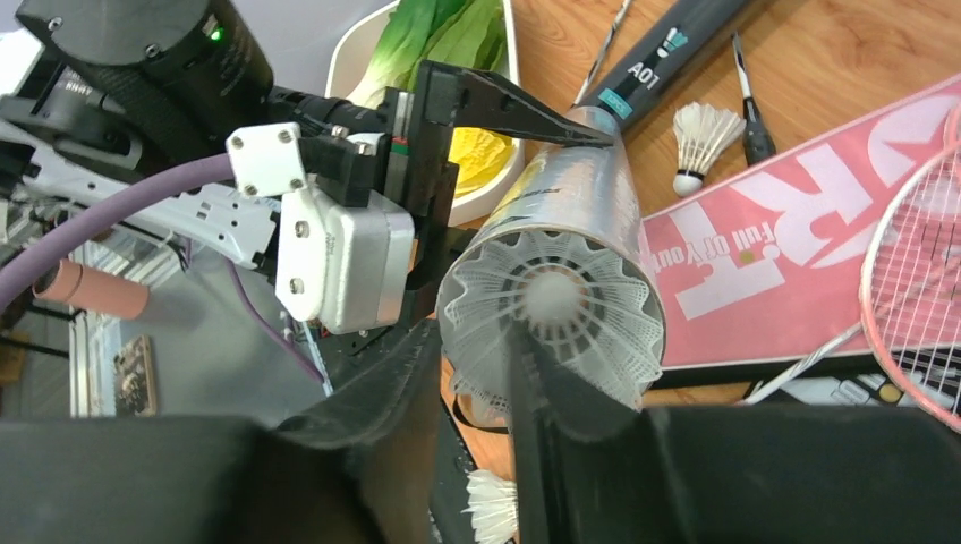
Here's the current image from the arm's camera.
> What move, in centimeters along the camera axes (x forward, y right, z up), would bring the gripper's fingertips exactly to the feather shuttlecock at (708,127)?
30.6, 22.6, 15.1
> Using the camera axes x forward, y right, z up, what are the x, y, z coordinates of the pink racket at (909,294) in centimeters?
35.7, 32.1, -1.8
